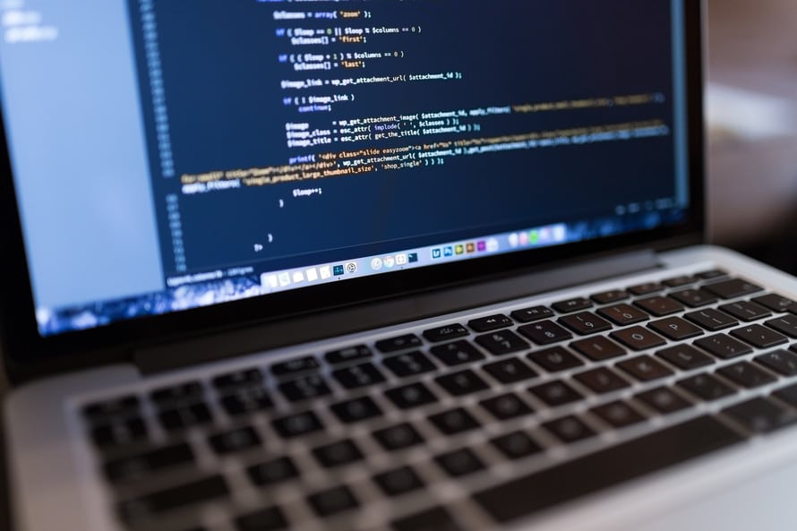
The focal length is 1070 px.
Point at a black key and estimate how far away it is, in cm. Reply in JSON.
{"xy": [604, 467], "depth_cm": 34.9}
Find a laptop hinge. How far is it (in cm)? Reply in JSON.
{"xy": [384, 314], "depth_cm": 43.2}
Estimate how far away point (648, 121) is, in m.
0.490
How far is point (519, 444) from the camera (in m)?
0.353
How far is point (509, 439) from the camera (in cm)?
35.5
